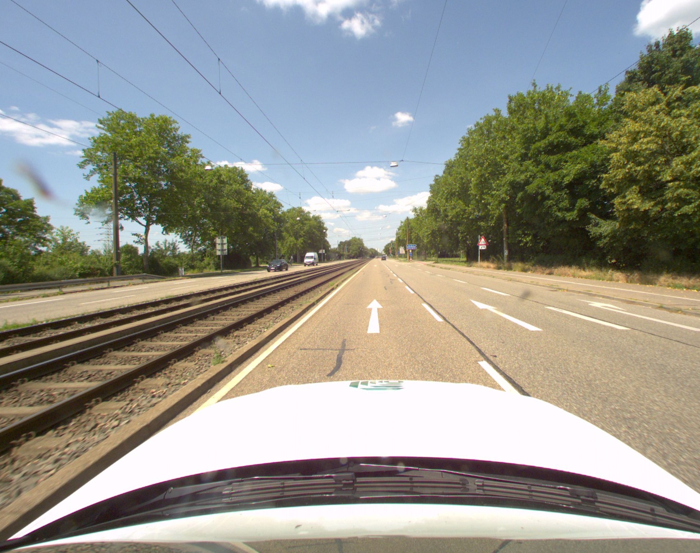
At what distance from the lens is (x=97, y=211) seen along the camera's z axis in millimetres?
35547

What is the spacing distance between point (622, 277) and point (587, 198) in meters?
5.26

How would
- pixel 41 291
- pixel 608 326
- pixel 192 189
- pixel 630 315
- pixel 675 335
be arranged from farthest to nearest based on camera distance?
1. pixel 192 189
2. pixel 41 291
3. pixel 630 315
4. pixel 608 326
5. pixel 675 335

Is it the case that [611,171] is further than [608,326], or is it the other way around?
[611,171]

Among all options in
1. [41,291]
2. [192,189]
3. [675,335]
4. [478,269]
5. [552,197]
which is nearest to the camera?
[675,335]

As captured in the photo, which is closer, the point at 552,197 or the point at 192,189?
the point at 552,197

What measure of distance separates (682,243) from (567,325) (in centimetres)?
1052

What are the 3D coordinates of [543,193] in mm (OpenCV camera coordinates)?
(11887, -5009, 19242)

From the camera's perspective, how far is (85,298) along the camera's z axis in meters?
17.8

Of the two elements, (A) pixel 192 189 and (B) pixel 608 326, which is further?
(A) pixel 192 189

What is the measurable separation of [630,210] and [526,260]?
1833 cm

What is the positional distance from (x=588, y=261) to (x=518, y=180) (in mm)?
6423

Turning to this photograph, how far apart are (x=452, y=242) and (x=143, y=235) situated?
144 ft

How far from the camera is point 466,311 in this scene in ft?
29.6

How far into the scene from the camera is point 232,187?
55492mm

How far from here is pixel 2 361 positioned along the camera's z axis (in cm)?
585

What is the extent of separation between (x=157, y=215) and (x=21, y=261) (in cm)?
1271

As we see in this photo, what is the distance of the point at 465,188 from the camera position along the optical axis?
37.4 meters

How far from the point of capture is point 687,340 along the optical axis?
18.0 feet

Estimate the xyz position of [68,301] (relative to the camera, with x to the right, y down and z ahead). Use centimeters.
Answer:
(-1331, 112, 1693)

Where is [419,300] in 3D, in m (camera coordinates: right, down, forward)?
(2.41, 0.81, 11.26)

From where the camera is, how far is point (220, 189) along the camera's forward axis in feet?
180

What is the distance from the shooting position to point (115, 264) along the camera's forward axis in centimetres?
3160
